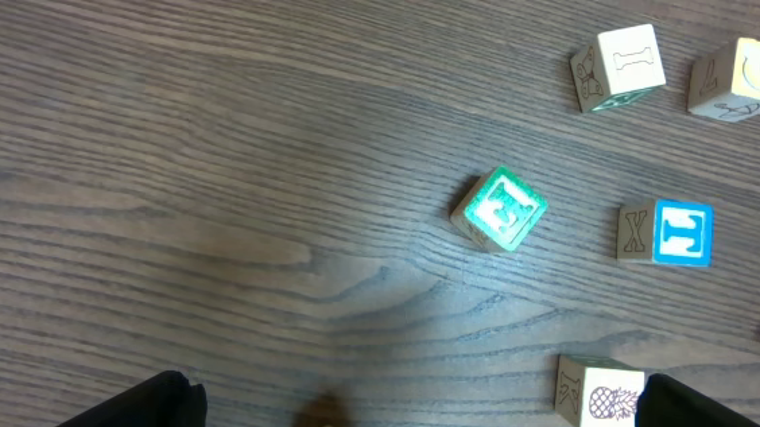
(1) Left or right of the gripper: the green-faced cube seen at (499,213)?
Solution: That's right.
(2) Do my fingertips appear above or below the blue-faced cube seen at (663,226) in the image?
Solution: The fingertips appear below the blue-faced cube seen at (663,226) in the image.
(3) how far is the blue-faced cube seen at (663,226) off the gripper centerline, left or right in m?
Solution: It comes to 0.124 metres right.
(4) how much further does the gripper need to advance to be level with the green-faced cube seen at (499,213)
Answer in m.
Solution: 0.117 metres in the pointing direction.
